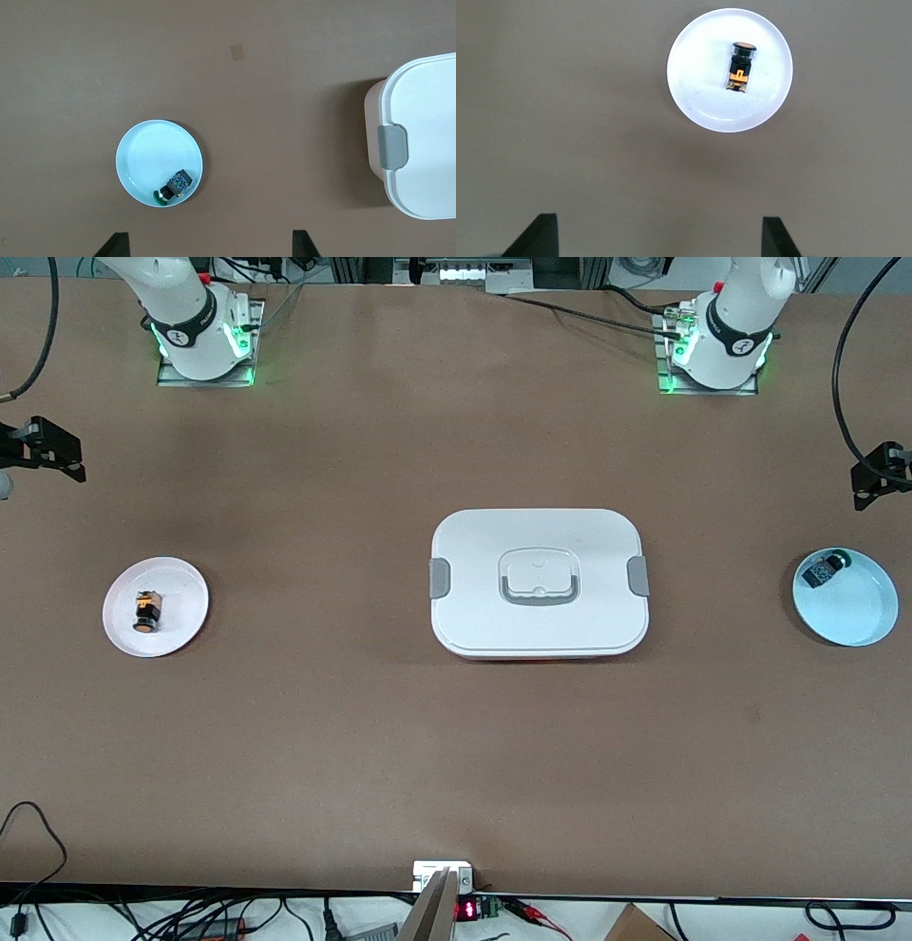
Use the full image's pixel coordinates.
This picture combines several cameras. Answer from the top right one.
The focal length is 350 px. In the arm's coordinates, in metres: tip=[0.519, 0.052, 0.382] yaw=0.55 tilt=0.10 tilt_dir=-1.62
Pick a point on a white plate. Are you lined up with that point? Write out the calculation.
White plate: pixel (703, 92)
Spot straight below the gripper: (690, 88)
Gap right in the picture ≈ 0.020 m
Gap up in the picture ≈ -0.006 m
Picture right, in the arm's axes = (cos(yaw), sin(yaw)) = (cos(0.55), sin(0.55)) = (0.853, 0.523)
Picture up, in the arm's axes = (-sin(yaw), cos(yaw)) = (-0.523, 0.853)
Move = gap right × picture right + gap up × picture up = 0.020 × (0.853, 0.523) + (-0.006) × (-0.523, 0.853) = (0.020, 0.005) m
Target = tip + move = (0.519, 0.052) + (0.020, 0.005) = (0.539, 0.057) m
Distance to move = √(0.020² + 0.005²) = 0.021 m
Lined up (within 0.02 m)? 0.021 ≥ 0.02, so no
